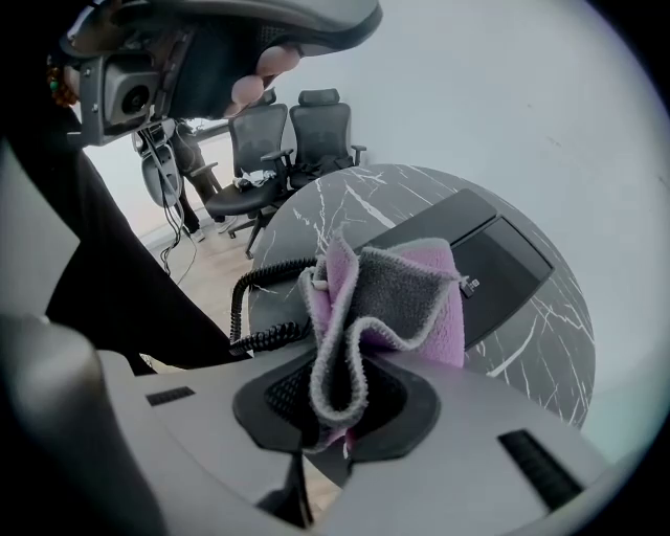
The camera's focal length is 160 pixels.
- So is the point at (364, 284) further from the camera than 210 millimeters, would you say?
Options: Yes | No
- No
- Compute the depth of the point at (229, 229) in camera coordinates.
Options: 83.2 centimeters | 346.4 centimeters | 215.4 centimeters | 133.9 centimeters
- 133.9 centimeters
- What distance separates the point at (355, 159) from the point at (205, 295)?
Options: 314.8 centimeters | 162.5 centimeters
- 162.5 centimeters
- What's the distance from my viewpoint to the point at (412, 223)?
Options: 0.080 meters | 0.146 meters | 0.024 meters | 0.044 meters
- 0.146 meters
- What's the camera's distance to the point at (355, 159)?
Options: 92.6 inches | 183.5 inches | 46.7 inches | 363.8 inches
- 46.7 inches
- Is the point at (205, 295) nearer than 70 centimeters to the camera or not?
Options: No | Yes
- No
